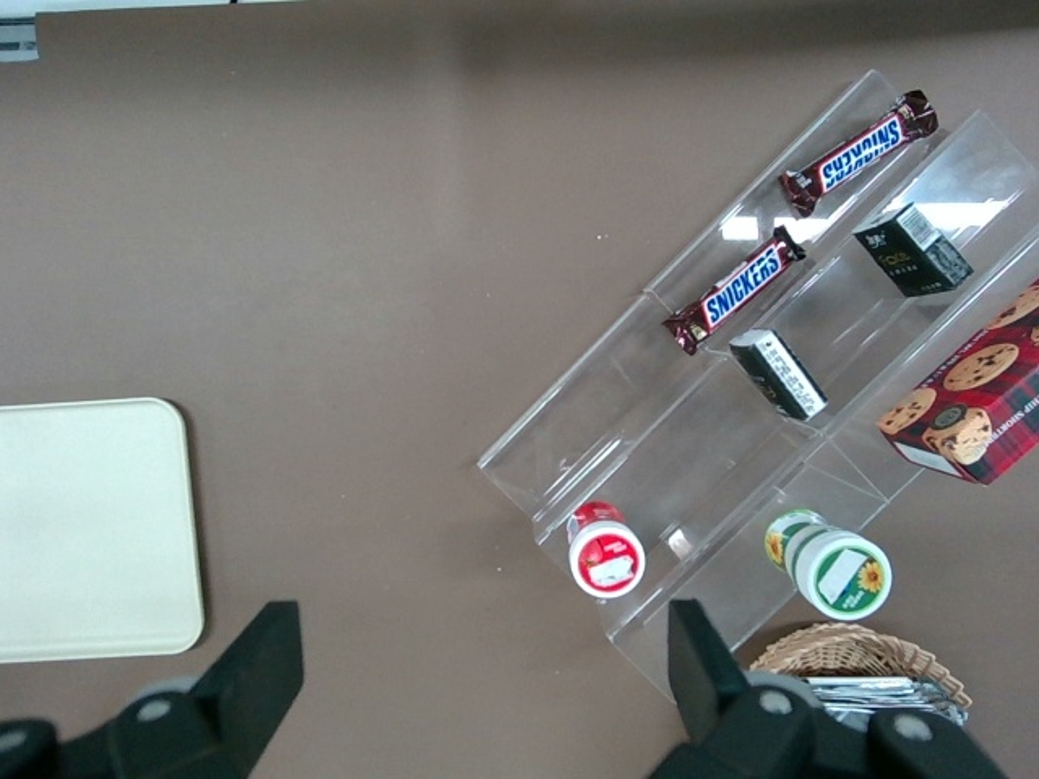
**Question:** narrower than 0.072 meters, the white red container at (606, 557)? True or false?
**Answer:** True.

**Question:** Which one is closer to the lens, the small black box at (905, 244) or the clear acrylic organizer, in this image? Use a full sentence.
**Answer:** Between the small black box at (905, 244) and the clear acrylic organizer, the one more in the foreground is the small black box.

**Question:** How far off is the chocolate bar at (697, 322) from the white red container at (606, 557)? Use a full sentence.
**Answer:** Going straight from the white red container at (606, 557) to the chocolate bar at (697, 322) covers 0.219 meters.

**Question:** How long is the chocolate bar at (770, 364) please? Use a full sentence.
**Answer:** Based on the photo, the length of the chocolate bar at (770, 364) is estimated at 0.075 meters.

